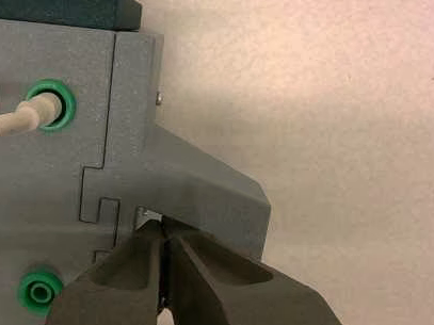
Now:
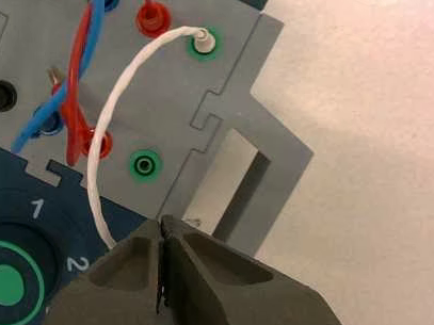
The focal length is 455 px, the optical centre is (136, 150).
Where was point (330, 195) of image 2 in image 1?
[340, 199]
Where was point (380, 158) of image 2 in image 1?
[390, 132]
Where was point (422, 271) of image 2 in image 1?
out of view
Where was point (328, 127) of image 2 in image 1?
[308, 115]
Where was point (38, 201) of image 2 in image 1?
out of view
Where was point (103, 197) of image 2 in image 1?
out of view
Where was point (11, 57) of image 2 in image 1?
out of view
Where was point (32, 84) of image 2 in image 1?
out of view
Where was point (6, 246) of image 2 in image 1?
out of view
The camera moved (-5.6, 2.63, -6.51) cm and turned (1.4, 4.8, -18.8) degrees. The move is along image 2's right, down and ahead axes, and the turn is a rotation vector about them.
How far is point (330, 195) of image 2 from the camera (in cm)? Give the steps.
In image 1: (340, 199)
Lens distortion: small
Without the rotation = (340, 199) rotated by (-1.4, -4.8, 18.8) degrees = (270, 264)
Shift in y = 264 − 195 = 69 px
Pixels from centre = 264 − 150 = 114 px
Depth = (focal length × move down − pixels from centre × move ahead) ÷ shift = (455 × 2.63 − 114 × (-6.51)) ÷ 69 = (1196.65 − (-742.14)) ÷ 69 = 1938.79 ÷ 69 = 28.1 cm
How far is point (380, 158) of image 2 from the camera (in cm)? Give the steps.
In image 1: (390, 132)
Lens distortion: small
Without the rotation = (390, 132) rotated by (-1.4, -4.8, 18.8) degrees = (334, 217)
Shift in y = 217 − 158 = 59 px
Pixels from centre = 217 − 150 = 67 px
Depth = (focal length × move down − pixels from centre × move ahead) ÷ shift = (455 × 2.63 − 67 × (-6.51)) ÷ 59 = (1196.65 − (-436.17)) ÷ 59 = 1632.82 ÷ 59 = 27.7 cm
